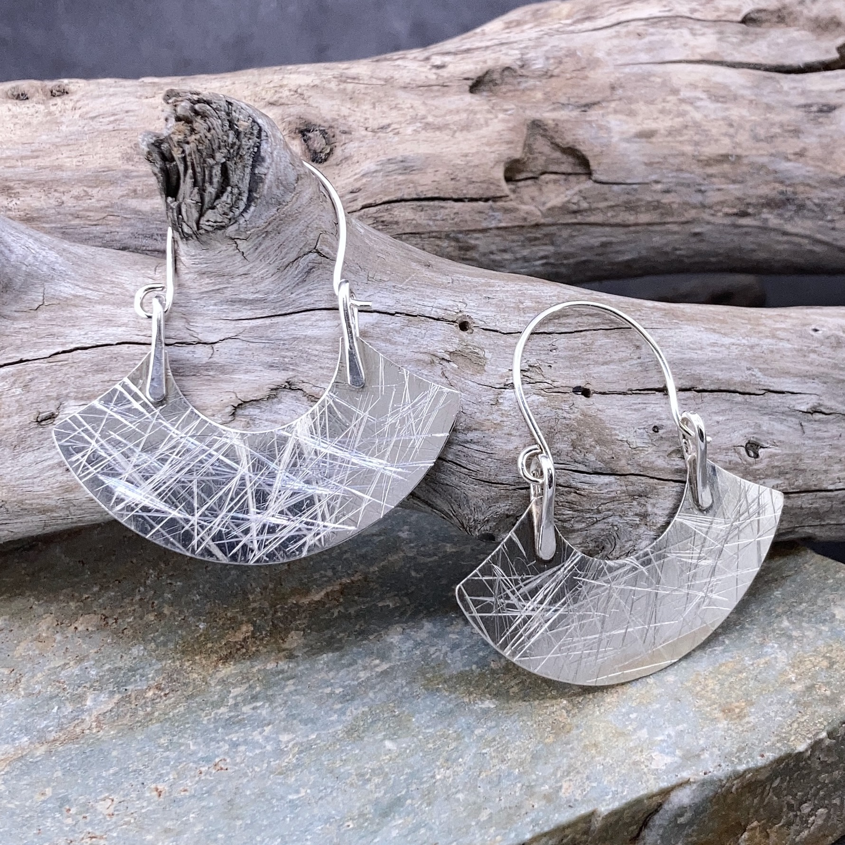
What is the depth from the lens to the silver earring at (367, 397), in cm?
10.8
